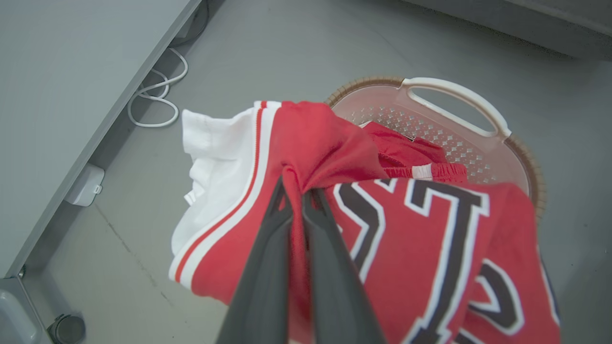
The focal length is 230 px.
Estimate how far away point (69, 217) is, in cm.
52.6
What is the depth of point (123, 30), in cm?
41.8
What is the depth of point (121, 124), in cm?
55.6
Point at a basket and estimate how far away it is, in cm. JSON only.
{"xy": [379, 99], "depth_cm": 28.8}
